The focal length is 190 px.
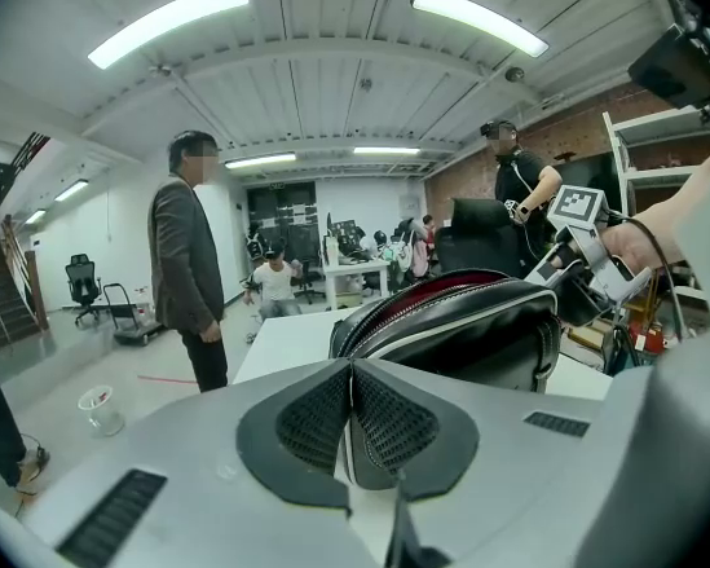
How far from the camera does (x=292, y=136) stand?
104.12 inches

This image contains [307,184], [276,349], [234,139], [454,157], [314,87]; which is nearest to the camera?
[276,349]

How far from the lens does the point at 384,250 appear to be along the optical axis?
2190 millimetres

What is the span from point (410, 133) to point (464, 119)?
981mm

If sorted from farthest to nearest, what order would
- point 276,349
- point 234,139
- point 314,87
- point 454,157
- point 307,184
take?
point 307,184
point 454,157
point 234,139
point 314,87
point 276,349

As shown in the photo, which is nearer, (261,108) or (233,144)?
(261,108)

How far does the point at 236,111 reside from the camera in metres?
1.723

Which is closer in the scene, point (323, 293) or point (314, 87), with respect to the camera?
point (314, 87)

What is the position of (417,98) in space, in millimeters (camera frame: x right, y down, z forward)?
(858, -2444, 1901)

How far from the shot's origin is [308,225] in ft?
14.121

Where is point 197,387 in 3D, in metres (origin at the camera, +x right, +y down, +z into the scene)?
(-1.225, 0.845, 1.202)

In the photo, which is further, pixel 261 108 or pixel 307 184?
pixel 307 184

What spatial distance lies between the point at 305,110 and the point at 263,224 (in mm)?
2810

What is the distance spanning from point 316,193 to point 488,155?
357.2cm

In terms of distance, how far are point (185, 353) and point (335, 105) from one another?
3.519 meters

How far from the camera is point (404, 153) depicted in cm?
360.5

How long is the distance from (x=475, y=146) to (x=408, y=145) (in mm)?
1238

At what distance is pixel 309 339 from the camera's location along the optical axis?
0.481 metres

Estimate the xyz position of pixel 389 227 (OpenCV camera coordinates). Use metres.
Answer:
(0.836, -1.344, 4.474)

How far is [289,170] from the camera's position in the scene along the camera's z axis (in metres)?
3.689

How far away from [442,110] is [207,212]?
13.271ft

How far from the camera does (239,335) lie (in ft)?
6.898

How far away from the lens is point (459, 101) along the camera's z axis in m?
1.796
